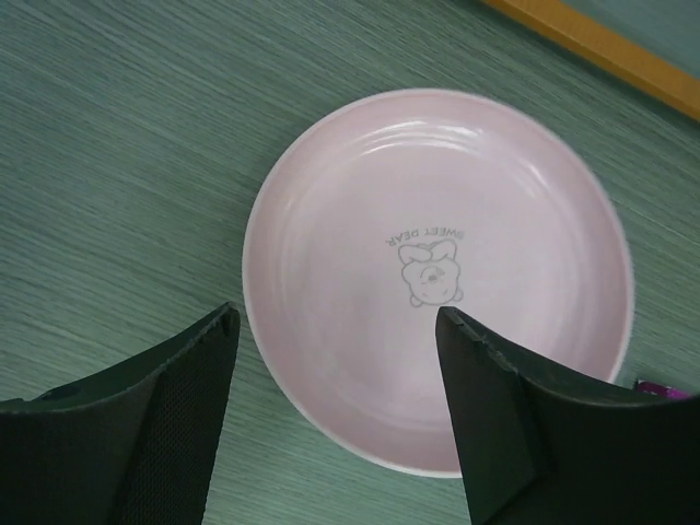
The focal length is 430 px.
Need to know the nearer one: the point at (124, 370) or the point at (522, 263). Of the point at (124, 370) and the point at (522, 263), nearest the camera position is the point at (124, 370).
Who's closer to the camera, the point at (511, 146) or the point at (173, 415)? Looking at the point at (511, 146) and the point at (173, 415), the camera sits closer to the point at (173, 415).
depth of the point at (627, 321) The depth of the point at (627, 321) is 24cm.
What is the distance between the camera and the point at (377, 208)? Looking through the camera, the point at (377, 208) is about 25cm away.
what's the real distance the point at (522, 263) to the point at (511, 146) The 3D distance between the point at (522, 263) and the point at (511, 146) comes to 7cm.
